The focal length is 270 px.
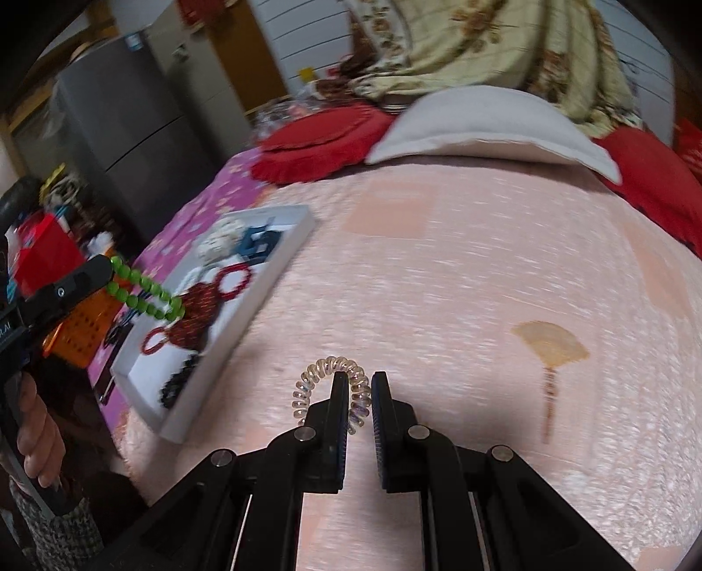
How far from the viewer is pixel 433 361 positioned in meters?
0.209

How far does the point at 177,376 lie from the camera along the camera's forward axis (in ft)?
0.848

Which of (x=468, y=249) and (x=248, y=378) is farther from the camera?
(x=468, y=249)

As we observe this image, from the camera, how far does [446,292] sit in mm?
244

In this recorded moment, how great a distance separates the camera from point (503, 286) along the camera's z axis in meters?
0.229

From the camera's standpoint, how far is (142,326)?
1.077ft

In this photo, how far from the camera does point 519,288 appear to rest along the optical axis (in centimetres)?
22.3

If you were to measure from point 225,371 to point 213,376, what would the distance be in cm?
1.5

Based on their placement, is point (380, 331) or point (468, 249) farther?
point (468, 249)

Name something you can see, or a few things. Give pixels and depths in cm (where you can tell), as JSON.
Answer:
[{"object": "pink quilted bedspread", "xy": [461, 272], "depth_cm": 25.2}, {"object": "white pillow", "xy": [487, 128], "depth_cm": 30.2}, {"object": "grey refrigerator", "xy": [131, 128]}]

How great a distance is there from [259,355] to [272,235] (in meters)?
0.180

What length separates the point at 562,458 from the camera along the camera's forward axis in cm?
12.9

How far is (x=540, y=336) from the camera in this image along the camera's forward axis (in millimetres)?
190

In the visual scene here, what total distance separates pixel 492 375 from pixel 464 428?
47mm

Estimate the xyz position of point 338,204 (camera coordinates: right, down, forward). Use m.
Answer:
(-0.023, -0.162, 0.389)

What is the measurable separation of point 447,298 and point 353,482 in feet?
0.576

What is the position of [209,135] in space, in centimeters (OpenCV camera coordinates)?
(-92.7, -113.5, 130.0)

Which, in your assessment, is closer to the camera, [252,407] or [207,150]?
[252,407]
